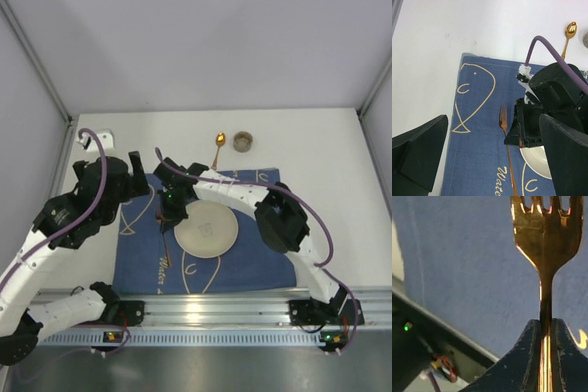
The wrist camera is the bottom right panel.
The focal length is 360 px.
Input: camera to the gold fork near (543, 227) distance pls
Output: 4 in
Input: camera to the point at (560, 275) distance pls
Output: 8 in
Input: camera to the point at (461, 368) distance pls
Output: 15 in
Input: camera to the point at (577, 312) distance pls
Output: 8 in
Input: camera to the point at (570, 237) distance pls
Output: 4 in
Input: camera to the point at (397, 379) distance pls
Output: 14 in
